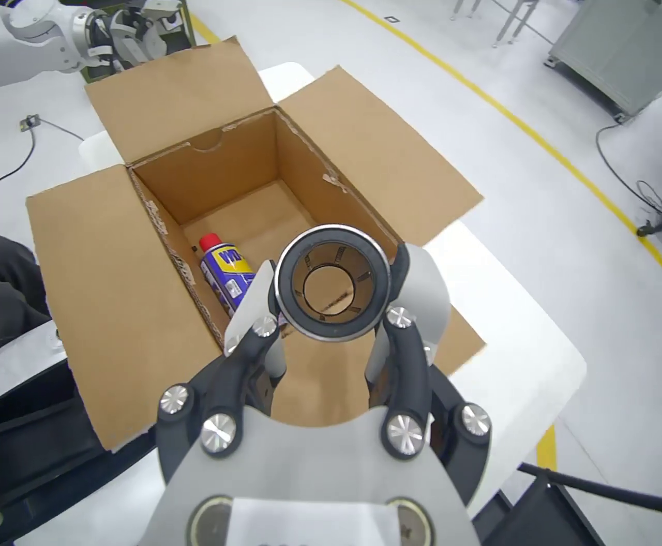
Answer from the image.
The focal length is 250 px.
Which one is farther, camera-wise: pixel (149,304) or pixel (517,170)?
Pixel (517,170).

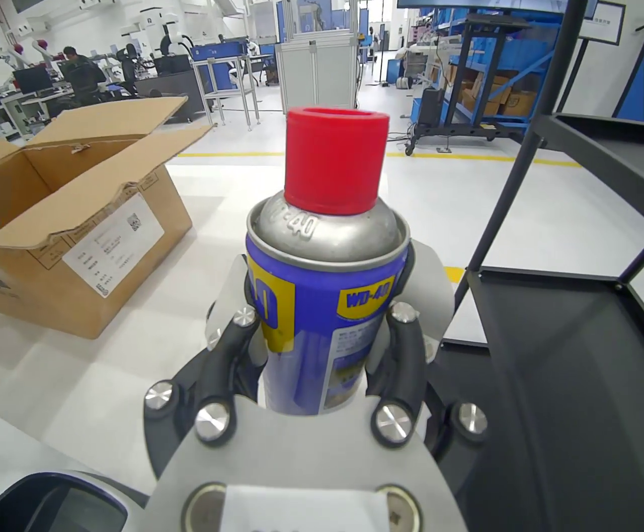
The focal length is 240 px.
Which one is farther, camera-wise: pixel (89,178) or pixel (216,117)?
Pixel (216,117).

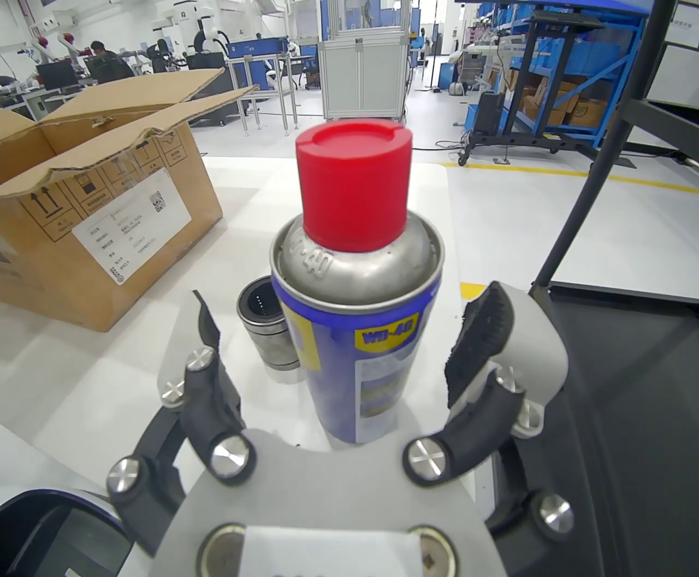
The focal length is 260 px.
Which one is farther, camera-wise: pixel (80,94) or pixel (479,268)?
Pixel (479,268).

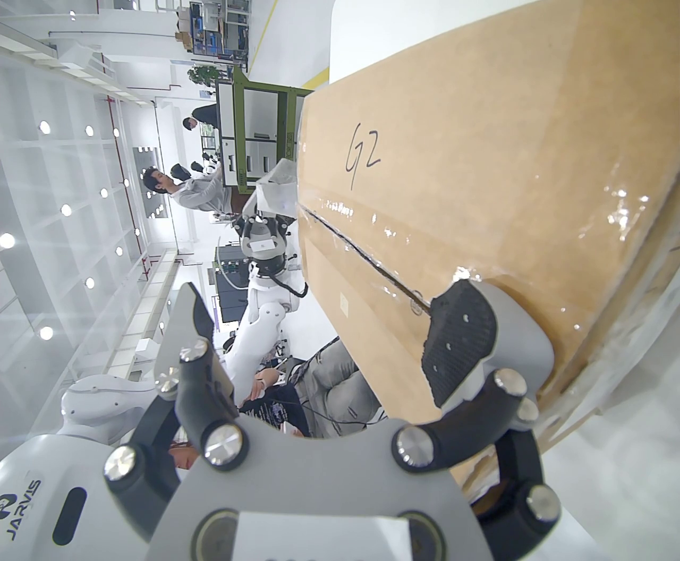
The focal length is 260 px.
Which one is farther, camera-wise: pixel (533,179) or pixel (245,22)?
Pixel (245,22).

